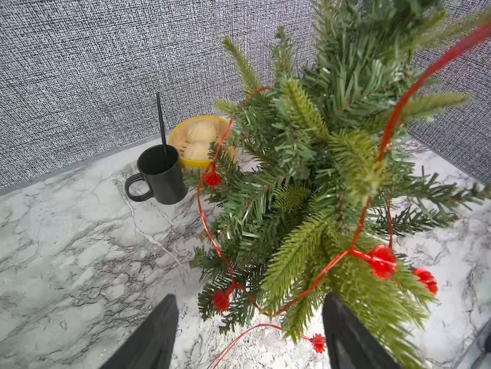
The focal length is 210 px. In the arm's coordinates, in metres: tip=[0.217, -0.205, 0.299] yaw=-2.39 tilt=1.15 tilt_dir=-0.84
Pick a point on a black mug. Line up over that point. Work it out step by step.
Black mug: pixel (162, 179)
Going straight down, the gripper lands at: (238, 346)
Offset right in the picture ≈ -0.150 m
Offset up in the picture ≈ 0.238 m
Picture right, in the arm's axes = (cos(yaw), sin(yaw)) = (cos(-2.39), sin(-2.39)) = (-0.731, -0.683)
Picture up, in the arm's axes = (-sin(yaw), cos(yaw)) = (0.683, -0.731)
Move = offset right × picture right + offset up × picture up = -0.150 × (-0.731, -0.683) + 0.238 × (0.683, -0.731) = (0.272, -0.072) m
Target = tip + move = (0.217, -0.205) + (0.272, -0.072) = (0.489, -0.277) m
Length of the move = √(0.272² + (-0.072)²) = 0.281 m
Lined up before moving (within 0.02 m)? 0.281 ≥ 0.02, so no
